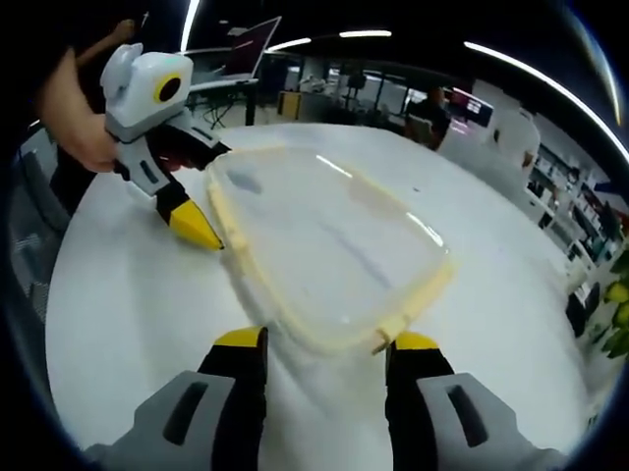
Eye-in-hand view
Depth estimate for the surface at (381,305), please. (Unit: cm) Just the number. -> 14.3
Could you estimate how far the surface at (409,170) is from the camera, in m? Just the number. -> 0.434
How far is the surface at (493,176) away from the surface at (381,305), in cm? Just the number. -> 90.6
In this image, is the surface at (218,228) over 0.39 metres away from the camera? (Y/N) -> N.
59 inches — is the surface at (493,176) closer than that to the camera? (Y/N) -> Y.
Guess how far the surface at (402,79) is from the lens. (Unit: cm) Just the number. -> 366.8
